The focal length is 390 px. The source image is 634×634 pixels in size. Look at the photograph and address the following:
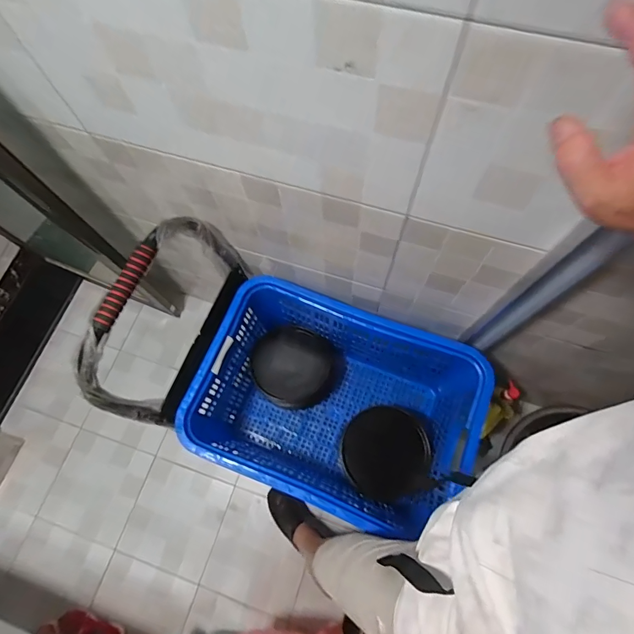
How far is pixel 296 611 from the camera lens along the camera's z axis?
114.7 centimetres

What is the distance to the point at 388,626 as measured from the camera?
20.77 inches

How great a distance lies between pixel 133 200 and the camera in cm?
87.8

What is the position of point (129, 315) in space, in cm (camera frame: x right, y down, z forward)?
(-71.2, -0.7, 146.1)

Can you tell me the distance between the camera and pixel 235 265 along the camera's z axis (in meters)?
0.957

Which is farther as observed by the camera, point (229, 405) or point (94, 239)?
point (229, 405)

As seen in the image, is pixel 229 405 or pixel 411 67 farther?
pixel 229 405

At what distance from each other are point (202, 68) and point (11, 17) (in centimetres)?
27.2

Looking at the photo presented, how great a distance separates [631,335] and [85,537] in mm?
1587

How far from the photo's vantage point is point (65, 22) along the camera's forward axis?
0.481 m

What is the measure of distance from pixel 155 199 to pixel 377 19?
2.089ft

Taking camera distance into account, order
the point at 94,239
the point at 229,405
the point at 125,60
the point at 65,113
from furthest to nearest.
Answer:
1. the point at 229,405
2. the point at 94,239
3. the point at 65,113
4. the point at 125,60

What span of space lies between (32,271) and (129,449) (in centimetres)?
83.8

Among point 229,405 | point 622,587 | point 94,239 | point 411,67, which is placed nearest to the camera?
point 622,587

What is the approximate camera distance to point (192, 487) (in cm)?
129.0

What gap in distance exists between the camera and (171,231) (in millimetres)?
761

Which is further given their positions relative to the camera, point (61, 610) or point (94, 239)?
point (61, 610)

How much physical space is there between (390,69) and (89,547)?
4.959 feet

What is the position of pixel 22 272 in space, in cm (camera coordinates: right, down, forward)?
(-116.8, -17.8, 152.8)

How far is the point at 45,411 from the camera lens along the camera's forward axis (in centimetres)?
136.4

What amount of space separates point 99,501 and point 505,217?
142.6cm

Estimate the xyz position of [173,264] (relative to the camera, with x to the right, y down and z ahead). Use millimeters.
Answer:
(-462, -168, 1243)

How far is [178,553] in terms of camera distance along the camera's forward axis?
4.043 ft
